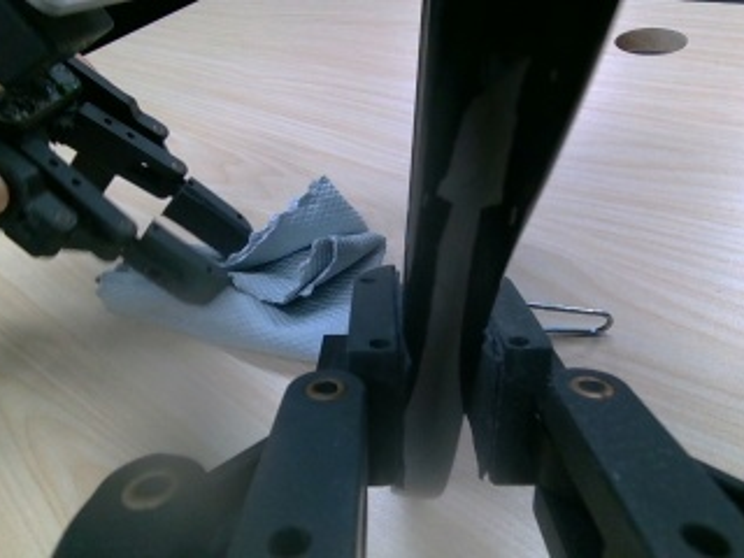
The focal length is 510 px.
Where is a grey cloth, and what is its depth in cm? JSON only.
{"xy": [298, 261], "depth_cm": 24.0}
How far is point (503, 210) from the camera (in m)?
0.061
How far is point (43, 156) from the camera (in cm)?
18.4
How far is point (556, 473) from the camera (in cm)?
7.3
